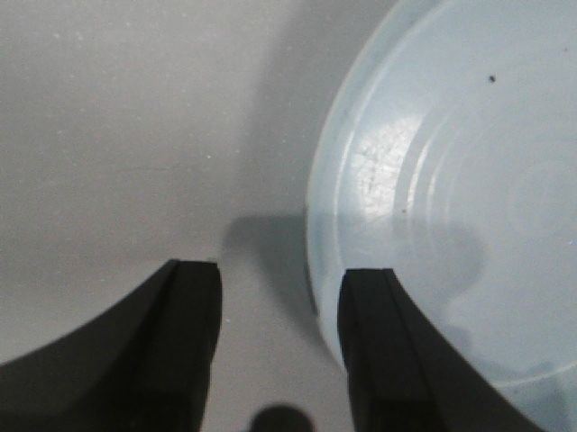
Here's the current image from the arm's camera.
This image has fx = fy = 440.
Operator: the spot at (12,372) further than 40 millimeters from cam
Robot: Yes.
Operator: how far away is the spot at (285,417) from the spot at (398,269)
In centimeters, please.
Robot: 7.0
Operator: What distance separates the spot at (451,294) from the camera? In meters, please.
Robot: 0.160
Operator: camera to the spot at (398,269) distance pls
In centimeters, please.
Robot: 15.3
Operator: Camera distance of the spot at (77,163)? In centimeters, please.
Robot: 12.6
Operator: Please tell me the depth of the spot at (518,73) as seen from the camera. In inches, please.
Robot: 5.6
